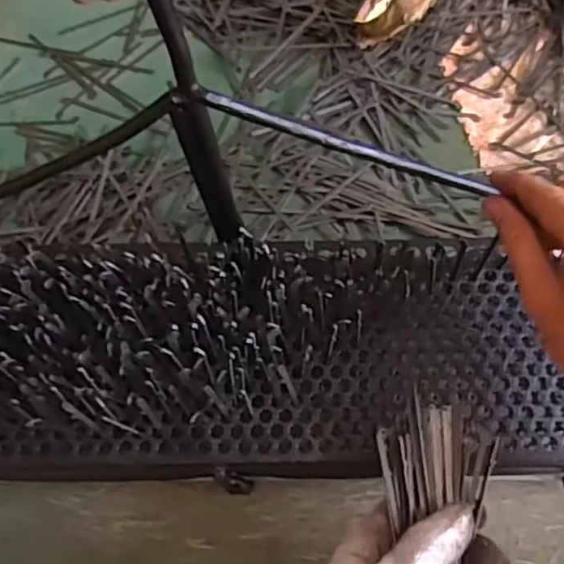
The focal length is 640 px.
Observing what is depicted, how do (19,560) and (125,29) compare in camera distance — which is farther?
(125,29)

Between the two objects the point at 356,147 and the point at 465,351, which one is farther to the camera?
the point at 465,351

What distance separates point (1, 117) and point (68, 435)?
1.146ft

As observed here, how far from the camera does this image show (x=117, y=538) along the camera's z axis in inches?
17.60

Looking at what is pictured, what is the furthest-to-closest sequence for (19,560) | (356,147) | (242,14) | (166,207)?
(242,14) → (166,207) → (19,560) → (356,147)

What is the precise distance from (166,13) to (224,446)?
237 mm

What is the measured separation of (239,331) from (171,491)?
0.156 meters

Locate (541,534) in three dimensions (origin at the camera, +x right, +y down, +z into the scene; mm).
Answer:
(173, 168, 417)

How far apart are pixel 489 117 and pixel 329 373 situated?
0.304 metres

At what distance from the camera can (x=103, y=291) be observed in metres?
0.386

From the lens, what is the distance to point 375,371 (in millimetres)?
393

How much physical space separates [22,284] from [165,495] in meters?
0.177

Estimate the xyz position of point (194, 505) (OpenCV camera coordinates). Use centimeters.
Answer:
(-6.0, 15.3, 44.9)

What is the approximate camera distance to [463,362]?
38.6cm

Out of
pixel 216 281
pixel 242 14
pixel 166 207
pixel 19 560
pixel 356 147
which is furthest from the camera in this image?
pixel 242 14

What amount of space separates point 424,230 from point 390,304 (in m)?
0.133

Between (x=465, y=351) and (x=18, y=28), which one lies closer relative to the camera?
(x=465, y=351)

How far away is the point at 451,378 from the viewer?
37.9 cm

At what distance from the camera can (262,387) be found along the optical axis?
0.391m

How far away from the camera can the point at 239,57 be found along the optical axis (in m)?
0.602

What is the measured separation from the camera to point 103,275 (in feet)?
1.263

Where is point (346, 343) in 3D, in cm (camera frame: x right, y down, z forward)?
(4.0, 3.8, 39.3)

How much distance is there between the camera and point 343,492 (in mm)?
445
